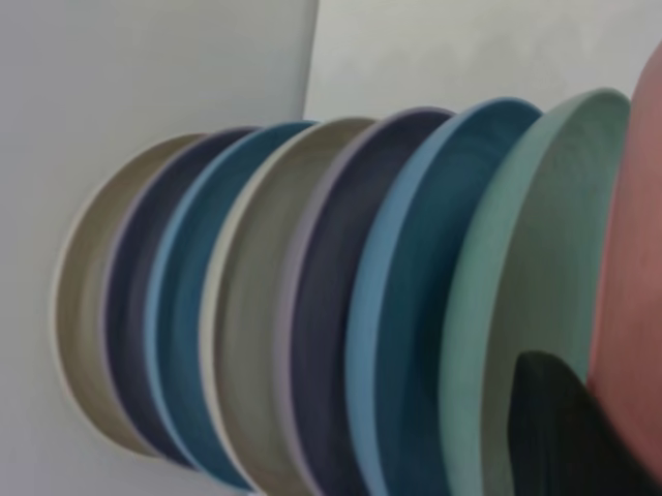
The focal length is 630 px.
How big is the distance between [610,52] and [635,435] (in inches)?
13.10

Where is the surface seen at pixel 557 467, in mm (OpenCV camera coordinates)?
(30, 29, 88)

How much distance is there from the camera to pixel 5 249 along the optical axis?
37.2 centimetres

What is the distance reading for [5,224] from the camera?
0.372m

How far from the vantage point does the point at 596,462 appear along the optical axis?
0.293 ft

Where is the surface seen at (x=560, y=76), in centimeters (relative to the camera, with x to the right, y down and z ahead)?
(13.7, -11.0, 39.4)

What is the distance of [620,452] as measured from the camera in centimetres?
9.7

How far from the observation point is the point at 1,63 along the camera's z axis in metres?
0.371

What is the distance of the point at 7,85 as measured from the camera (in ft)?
1.224

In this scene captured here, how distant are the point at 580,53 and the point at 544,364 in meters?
0.323

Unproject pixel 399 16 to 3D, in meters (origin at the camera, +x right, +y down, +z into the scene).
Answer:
(0.046, -0.180, 0.478)

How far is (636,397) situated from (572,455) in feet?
0.077

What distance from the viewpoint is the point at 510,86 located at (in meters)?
0.415

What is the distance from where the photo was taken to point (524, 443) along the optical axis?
0.114 meters

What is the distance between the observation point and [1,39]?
37.2 centimetres
